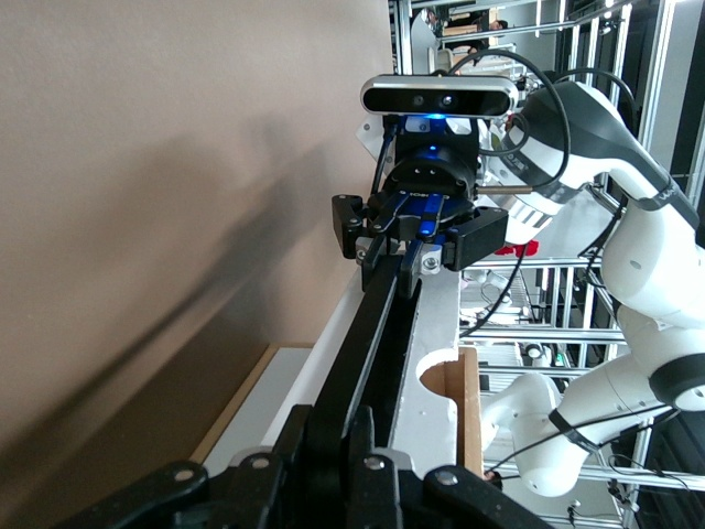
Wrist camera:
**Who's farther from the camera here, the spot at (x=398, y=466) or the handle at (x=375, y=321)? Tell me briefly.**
The handle at (x=375, y=321).

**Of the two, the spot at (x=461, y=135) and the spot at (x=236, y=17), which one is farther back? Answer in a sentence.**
The spot at (x=236, y=17) is the more distant one.

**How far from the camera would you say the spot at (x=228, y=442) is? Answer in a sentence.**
It's roughly 33.3 cm from the lens.

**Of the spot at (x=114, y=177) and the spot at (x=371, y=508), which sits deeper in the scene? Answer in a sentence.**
My answer is the spot at (x=114, y=177).

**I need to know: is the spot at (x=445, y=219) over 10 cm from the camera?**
yes

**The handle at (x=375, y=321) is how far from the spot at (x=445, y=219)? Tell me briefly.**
~11.1 cm

